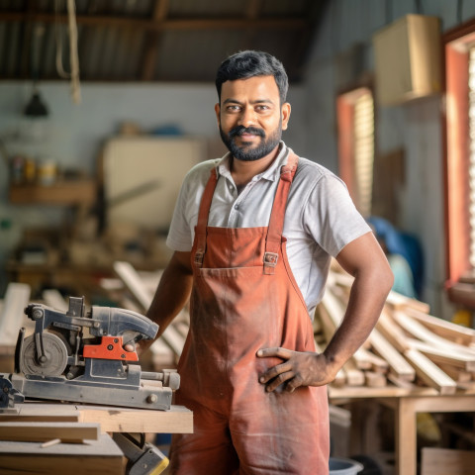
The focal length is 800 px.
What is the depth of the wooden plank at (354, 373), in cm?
368.9
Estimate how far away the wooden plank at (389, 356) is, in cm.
385.9
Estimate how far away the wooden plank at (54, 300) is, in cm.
558.4
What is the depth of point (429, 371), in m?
3.646
